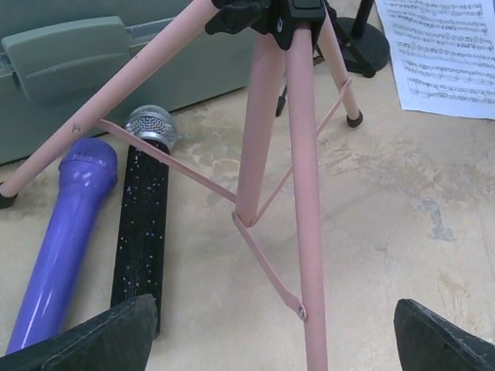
Query: Suppose a caption reads 'the pink metal tripod leg at [300, 63] appears on the right side of the purple microphone at [90, 161]'. Is the caption correct?
Result: yes
Query: Someone ordered these by distance from the lens, farthest first: the black silver-headed microphone at [150, 122], then the pink metal tripod leg at [300, 63]. Is that wrong or correct?
Result: correct
Query: A caption banner slides in from one edge of the photo. From which edge, top or bottom, must it come to cover the purple microphone at [90, 161] before the pink metal tripod leg at [300, 63]?
Result: bottom
Query: To line the pink metal tripod leg at [300, 63] up vertically with the black silver-headed microphone at [150, 122] in the picture, must the pink metal tripod leg at [300, 63] slide to the right?
Result: no
Query: If the arm jogs its gripper a bit to the left in the camera image, does that move it away from or toward the black silver-headed microphone at [150, 122]?
Result: toward
